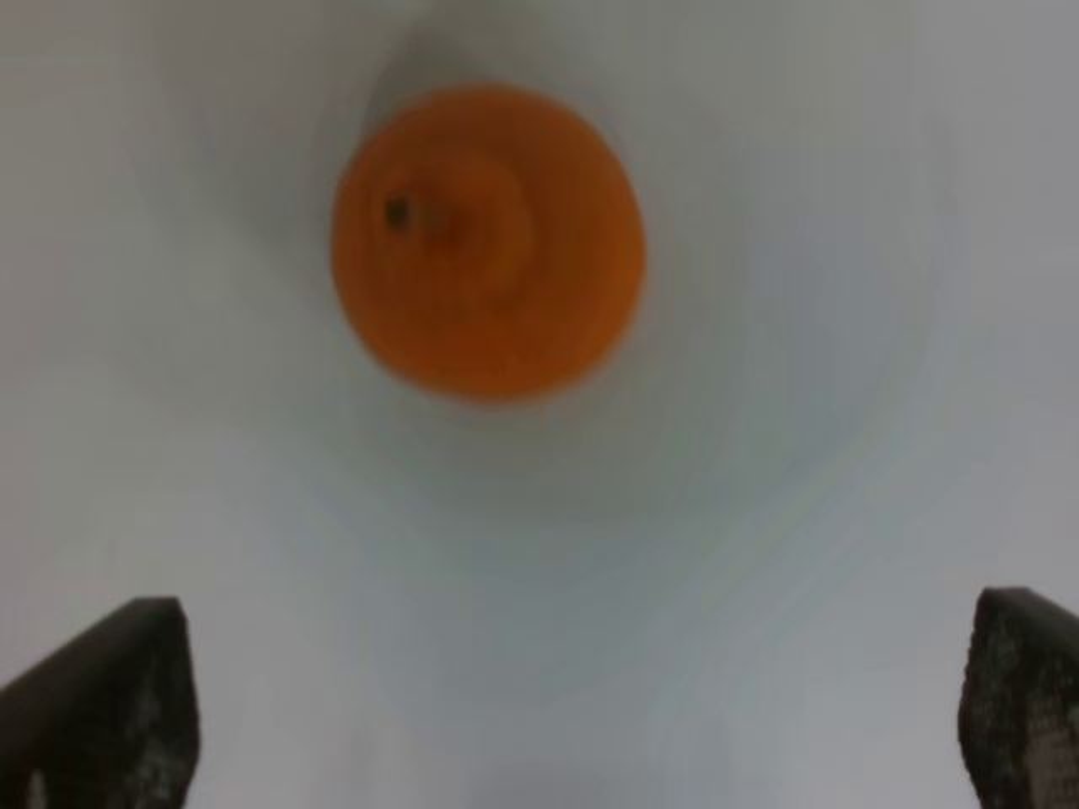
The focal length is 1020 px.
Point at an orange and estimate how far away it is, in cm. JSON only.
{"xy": [489, 228], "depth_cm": 23.1}
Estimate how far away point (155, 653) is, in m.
0.12
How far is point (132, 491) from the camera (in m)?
0.30
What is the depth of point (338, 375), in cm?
29.9
